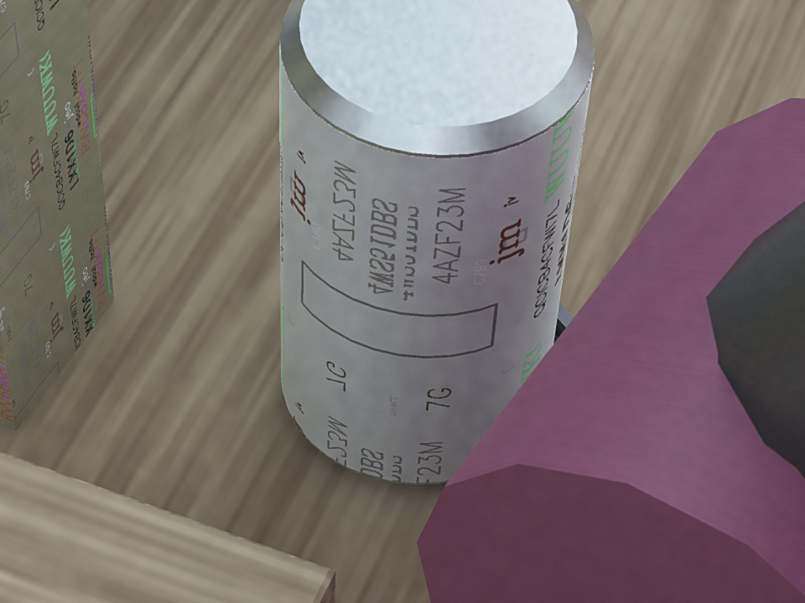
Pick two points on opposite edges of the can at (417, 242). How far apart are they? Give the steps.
Physical size: about 6.4 cm
Edge pixels: (280, 242), (568, 242)
Apparent size = 568 - 280 = 288 px
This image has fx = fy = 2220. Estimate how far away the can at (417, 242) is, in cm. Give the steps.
Depth = focal length * physical size / apparent size = 2220 * 6.4 / 288 = 49.3 cm
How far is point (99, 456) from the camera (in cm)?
53.8
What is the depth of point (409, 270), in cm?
47.2
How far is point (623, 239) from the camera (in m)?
0.591
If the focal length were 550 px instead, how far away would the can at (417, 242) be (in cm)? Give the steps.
Depth = focal length * physical size / apparent size = 550 * 6.4 / 288 = 12.2 cm
